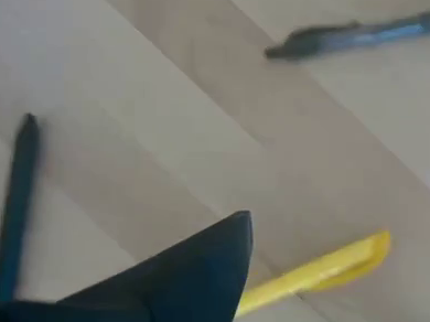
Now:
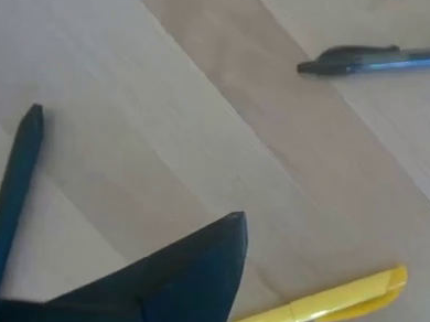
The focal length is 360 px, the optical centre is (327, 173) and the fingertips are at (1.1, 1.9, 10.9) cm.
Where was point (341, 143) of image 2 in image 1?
[315, 121]
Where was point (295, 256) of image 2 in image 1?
[284, 232]
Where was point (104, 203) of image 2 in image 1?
[102, 200]
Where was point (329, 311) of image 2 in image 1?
[320, 280]
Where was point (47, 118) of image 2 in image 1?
[41, 126]
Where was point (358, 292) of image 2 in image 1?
[345, 260]
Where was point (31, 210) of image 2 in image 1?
[35, 211]
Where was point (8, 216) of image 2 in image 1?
[15, 219]
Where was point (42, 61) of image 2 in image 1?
[30, 73]
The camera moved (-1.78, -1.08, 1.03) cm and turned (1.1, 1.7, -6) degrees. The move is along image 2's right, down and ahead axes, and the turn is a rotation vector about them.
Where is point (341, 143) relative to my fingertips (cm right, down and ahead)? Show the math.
Match in image 1: (315, 121)
Lens distortion: small
Corrected for the turn = (315, 121) rotated by (-1.1, -1.7, 6) degrees = (309, 126)
Parallax in x = 309 − 341 = -32 px
Pixels from centre = 309 − 327 = -18 px
Depth = (focal length × move right − pixels from centre × move ahead) / parallax = (360 × (-1.78) − (-18) × 1.03) / (-32) = (-640.8 − (-18.54)) / (-32) = -622.26 / (-32) = 19.4 cm
Right of the camera = (x − centre x) × depth / focal length = (341 − 327) × 19.4 / 360 = 0.8 cm
Down from the camera = (y − centre y) × depth / focal length = (143 − 173) × 19.4 / 360 = -1.6 cm
From the fingertips = (right, down, depth) − fingertips = (0.8, -1.6, 19.4) − (1.1, 1.9, 10.9) = (-0.3, -3.5, 8.5) cm
Between the fingers? no
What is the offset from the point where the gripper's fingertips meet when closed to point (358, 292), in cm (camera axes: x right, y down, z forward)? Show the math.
Match in image 1: (345, 260)
Lens distortion: small
Corrected for the turn = (345, 260) rotated by (-1.1, -1.7, 6) degrees = (325, 268)
Parallax in x = 325 − 358 = -33 px
Pixels from centre = 325 − 327 = -2 px
Depth = (focal length × move right − pixels from centre × move ahead) / parallax = (360 × (-1.78) − (-2) × 1.03) / (-33) = (-640.8 − (-2.06)) / (-33) = -638.74 / (-33) = 19.4 cm
Right of the camera = (x − centre x) × depth / focal length = (358 − 327) × 19.4 / 360 = 1.7 cm
Down from the camera = (y − centre y) × depth / focal length = (292 − 173) × 19.4 / 360 = 6.4 cm
From the fingertips = (right, down, depth) − fingertips = (1.7, 6.4, 19.4) − (1.1, 1.9, 10.9) = (0.6, 4.5, 8.5) cm
Between the fingers? no
